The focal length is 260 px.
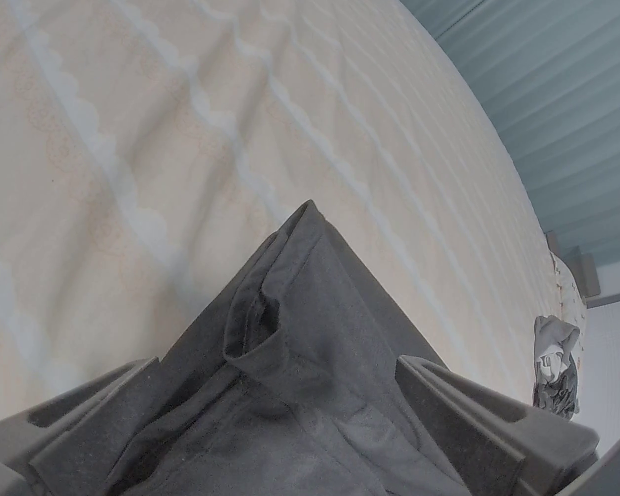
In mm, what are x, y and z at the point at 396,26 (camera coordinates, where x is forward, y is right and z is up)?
(517, 241, 561)

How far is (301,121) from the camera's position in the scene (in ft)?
0.655

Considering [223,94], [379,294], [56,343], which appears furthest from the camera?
[379,294]

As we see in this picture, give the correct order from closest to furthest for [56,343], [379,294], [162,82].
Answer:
[56,343] → [162,82] → [379,294]

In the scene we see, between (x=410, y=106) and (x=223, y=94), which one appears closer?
(x=223, y=94)

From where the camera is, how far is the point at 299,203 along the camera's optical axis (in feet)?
0.581

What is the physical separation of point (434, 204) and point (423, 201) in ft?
0.081

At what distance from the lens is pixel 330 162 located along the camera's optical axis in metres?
0.207

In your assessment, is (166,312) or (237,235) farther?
(237,235)

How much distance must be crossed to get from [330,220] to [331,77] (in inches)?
6.80

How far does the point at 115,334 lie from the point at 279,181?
0.441 feet

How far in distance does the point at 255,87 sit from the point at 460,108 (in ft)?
2.107

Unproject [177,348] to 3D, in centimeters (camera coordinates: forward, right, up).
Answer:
(10.4, -6.0, -4.7)

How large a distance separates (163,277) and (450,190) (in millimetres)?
375

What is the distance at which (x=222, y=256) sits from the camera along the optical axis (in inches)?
5.36

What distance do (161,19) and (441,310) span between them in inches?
14.85

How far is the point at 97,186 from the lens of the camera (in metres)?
0.095

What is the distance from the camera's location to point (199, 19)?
0.531ft

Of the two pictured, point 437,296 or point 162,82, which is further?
point 437,296

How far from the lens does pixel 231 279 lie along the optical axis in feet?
0.446

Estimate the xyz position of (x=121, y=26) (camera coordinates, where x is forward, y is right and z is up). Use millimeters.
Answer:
(117, -134, 165)

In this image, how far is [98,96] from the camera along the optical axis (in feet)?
0.339

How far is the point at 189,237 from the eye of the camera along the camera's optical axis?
0.125 meters
